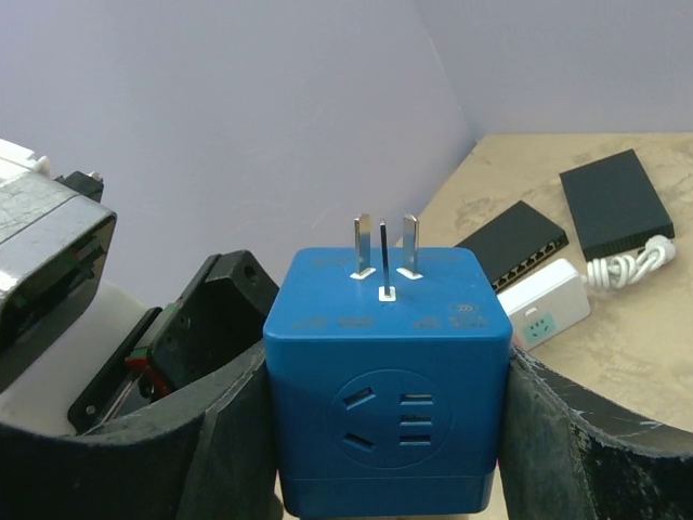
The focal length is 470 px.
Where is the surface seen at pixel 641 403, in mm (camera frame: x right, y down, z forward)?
(272, 132, 403)

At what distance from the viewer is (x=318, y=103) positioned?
0.682m

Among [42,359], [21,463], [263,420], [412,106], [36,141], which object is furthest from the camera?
[412,106]

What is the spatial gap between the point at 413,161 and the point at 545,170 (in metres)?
0.221

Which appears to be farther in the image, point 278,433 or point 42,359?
point 42,359

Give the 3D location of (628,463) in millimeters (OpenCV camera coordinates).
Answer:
(36, 26, 57)

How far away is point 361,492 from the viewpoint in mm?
124

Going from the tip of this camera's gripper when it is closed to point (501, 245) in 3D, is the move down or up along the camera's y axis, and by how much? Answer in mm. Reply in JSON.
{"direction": "up", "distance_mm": 48}

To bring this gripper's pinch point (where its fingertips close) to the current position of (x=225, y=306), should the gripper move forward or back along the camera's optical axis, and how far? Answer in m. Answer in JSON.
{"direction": "forward", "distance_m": 0.041}

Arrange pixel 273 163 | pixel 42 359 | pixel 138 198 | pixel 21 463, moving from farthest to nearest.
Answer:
pixel 273 163 → pixel 138 198 → pixel 42 359 → pixel 21 463

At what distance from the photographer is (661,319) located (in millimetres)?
444

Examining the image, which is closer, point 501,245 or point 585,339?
point 585,339

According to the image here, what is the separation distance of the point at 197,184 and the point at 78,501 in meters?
0.586

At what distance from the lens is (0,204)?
123 mm

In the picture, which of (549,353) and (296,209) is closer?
(549,353)

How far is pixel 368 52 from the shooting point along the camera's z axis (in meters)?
0.712

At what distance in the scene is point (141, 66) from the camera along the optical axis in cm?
54.7

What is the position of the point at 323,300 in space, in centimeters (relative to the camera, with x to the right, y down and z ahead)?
(-0.6, 1.0, 12.1)

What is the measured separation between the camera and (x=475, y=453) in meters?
0.117

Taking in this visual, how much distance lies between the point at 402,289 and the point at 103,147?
0.517m

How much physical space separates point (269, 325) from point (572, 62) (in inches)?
27.03

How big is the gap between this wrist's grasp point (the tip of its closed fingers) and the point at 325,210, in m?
0.587

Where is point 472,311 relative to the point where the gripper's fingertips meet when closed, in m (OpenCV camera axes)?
(0.018, -0.015, -0.032)

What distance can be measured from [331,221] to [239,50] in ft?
0.865

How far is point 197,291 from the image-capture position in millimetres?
184

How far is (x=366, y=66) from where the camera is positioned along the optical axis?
716mm

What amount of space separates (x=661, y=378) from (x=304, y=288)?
427 mm
